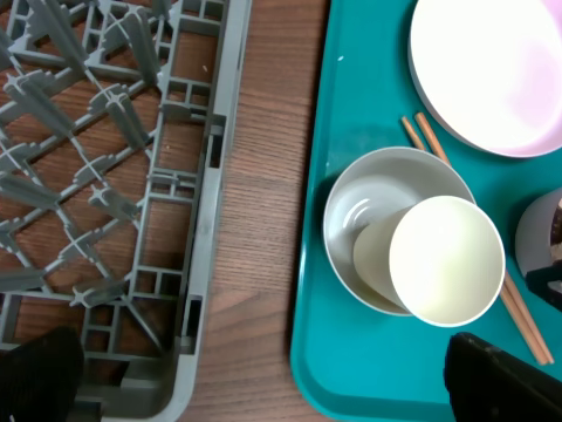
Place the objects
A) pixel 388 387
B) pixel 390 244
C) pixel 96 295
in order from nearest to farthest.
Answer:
pixel 390 244
pixel 96 295
pixel 388 387

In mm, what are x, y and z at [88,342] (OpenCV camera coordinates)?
(-133, 91, 255)

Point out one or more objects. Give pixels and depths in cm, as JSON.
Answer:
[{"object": "steel bowl", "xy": [351, 223], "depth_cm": 31.0}, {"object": "white cup", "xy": [446, 260], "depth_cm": 23.6}]

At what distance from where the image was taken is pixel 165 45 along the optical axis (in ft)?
0.932

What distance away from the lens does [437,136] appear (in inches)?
13.32

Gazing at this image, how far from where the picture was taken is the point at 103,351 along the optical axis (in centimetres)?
25.7

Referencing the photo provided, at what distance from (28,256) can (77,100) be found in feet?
0.397

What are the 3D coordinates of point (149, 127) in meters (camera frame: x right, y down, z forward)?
(-0.102, -0.065, 0.290)

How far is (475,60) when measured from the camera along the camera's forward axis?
1.161ft

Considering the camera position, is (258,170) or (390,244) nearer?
(390,244)

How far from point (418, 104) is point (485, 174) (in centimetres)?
8.6

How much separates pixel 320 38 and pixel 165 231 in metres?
0.211

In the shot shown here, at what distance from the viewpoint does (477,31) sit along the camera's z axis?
358mm

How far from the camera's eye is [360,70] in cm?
33.3

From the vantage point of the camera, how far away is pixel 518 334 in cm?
33.2

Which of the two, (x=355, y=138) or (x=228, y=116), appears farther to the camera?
(x=355, y=138)

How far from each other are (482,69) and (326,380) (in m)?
0.307

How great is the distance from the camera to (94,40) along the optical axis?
0.279 m
